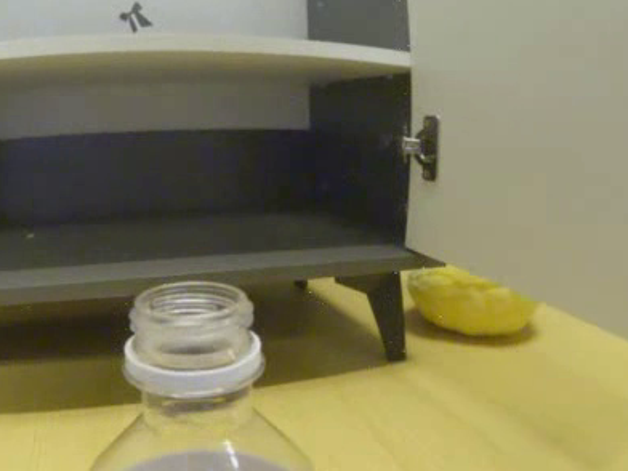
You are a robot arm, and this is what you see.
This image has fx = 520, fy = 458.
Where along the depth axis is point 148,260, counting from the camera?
Approximately 0.405 meters
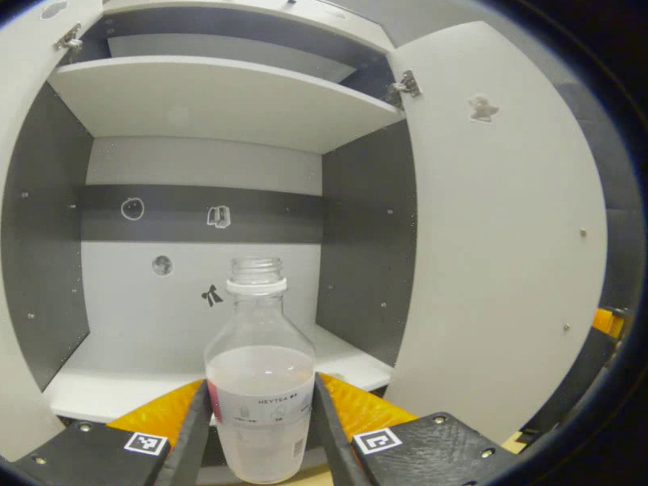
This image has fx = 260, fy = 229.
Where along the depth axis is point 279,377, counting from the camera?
Approximately 0.103 meters
